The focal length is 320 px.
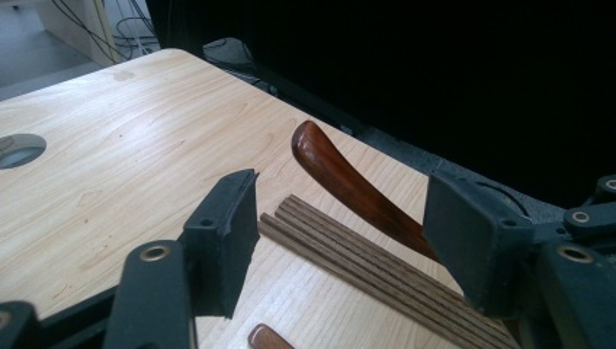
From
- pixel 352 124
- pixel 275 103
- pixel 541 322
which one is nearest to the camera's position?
pixel 541 322

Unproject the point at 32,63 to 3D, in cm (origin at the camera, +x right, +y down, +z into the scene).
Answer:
(-123.5, -49.5, 139.7)

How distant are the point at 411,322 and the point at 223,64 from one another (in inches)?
61.95

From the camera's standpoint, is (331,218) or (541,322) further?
(331,218)

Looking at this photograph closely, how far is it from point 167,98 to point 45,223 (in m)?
0.192

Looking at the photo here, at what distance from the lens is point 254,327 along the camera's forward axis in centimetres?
21.5

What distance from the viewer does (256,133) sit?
36.0cm

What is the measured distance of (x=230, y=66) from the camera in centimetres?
157.3

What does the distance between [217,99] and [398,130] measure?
0.944 meters

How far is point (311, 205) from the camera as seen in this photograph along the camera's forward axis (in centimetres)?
29.7

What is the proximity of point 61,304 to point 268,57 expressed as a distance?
1.325 meters

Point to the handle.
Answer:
(342, 175)

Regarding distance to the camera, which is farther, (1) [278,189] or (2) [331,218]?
(1) [278,189]

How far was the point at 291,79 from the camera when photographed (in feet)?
4.529

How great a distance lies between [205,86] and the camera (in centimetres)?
41.1

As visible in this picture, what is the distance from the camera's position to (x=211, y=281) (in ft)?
0.239

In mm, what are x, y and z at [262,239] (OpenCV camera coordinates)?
(-39, 54, 264)

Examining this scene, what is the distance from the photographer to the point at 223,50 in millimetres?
1654
